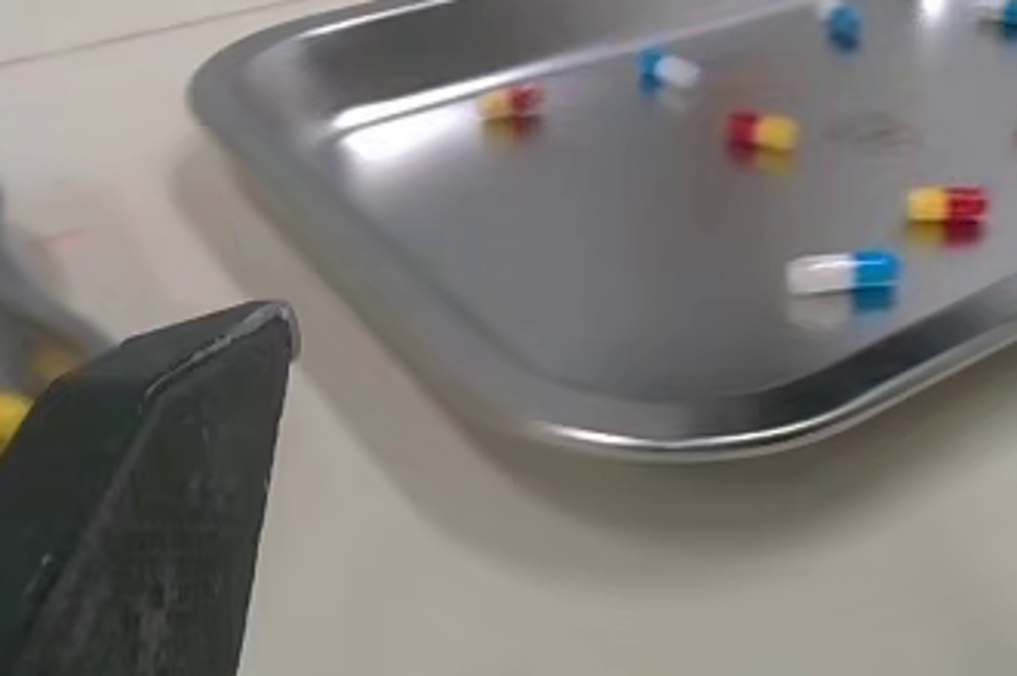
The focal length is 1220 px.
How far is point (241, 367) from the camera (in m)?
0.089
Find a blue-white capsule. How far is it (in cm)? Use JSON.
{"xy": [867, 268], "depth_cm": 25.6}
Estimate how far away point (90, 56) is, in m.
0.377
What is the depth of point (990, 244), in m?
0.271
